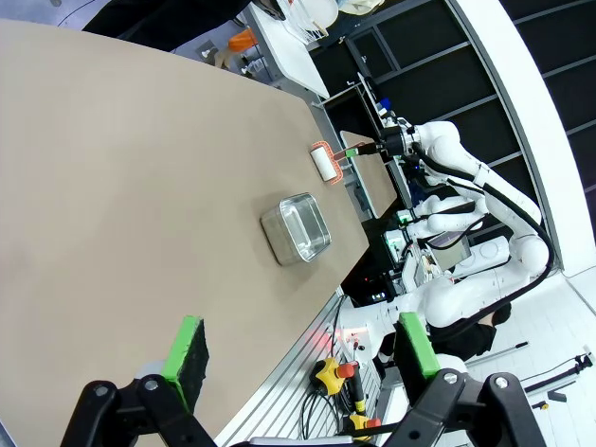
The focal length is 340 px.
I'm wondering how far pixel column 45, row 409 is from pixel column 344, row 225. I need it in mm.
Roughly 927 mm

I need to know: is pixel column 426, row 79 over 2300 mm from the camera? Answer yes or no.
Yes

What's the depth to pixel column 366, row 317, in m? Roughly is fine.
Roughly 1.08 m

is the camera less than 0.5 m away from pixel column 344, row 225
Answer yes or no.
No

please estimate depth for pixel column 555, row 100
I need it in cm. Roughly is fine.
Roughly 311 cm

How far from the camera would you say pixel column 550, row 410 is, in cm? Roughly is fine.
Roughly 165 cm

